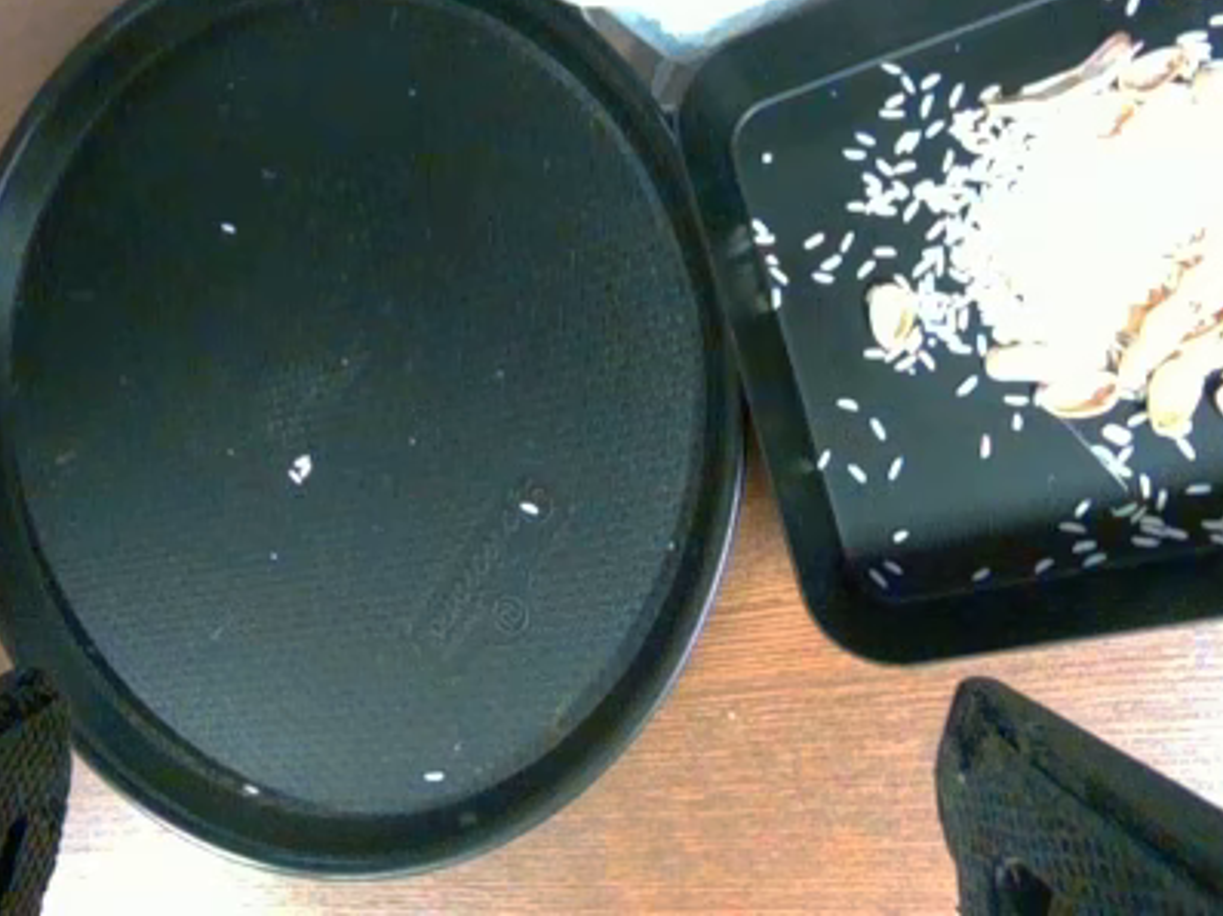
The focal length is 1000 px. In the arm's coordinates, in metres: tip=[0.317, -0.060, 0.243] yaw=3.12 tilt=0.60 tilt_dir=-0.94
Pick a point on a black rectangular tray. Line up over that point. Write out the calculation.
Black rectangular tray: pixel (941, 567)
Spot straight below the gripper: (789, 499)
Gap right in the picture ≈ 0.043 m
Gap up in the picture ≈ -0.021 m
Picture right, in the arm's axes = (cos(yaw), sin(yaw)) = (cos(3.12), sin(3.12)) = (-1.000, 0.022)
Picture up, in the arm's axes = (-sin(yaw), cos(yaw)) = (-0.022, -1.000)
Move = gap right × picture right + gap up × picture up = 0.043 × (-1.000, 0.022) + (-0.021) × (-0.022, -1.000) = (-0.043, 0.022) m
Target = tip + move = (0.317, -0.060) + (-0.043, 0.022) = (0.274, -0.038) m
Length of the move = √((-0.043)² + 0.022²) = 0.048 m
Lined up before the move (within 0.02 m)? 0.048 ≥ 0.02, so no
